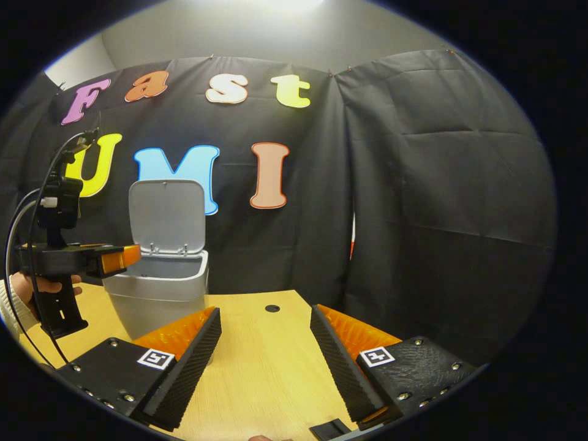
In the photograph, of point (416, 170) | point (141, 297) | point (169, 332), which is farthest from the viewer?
point (416, 170)

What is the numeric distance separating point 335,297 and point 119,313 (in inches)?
34.14

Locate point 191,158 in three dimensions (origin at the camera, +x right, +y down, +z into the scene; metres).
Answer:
(-0.371, -0.268, 0.621)

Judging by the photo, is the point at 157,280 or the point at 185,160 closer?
the point at 157,280

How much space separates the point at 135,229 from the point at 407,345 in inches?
21.02

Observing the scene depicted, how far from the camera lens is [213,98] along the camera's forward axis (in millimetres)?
635

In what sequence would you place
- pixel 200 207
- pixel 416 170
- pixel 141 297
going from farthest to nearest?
pixel 416 170 > pixel 200 207 > pixel 141 297

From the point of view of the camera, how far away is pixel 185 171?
0.617m

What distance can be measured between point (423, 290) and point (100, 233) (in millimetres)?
1258

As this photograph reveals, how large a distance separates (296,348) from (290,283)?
46.9 centimetres

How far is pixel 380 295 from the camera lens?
67.8 cm

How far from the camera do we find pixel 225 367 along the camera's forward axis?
12.50 inches

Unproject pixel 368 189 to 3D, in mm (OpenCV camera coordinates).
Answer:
(302, -140, 741)

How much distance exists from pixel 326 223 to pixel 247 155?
45.9 cm

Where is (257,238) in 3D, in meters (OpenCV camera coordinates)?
(-0.150, 0.085, 0.799)

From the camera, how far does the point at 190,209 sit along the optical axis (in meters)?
0.408

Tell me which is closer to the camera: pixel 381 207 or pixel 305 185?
pixel 381 207

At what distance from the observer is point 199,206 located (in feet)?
1.359

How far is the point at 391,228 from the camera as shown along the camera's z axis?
667 millimetres

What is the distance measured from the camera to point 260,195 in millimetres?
767

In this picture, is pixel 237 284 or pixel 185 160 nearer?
pixel 185 160

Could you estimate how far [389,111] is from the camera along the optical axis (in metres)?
0.612

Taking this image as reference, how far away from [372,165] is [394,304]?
2.036 feet
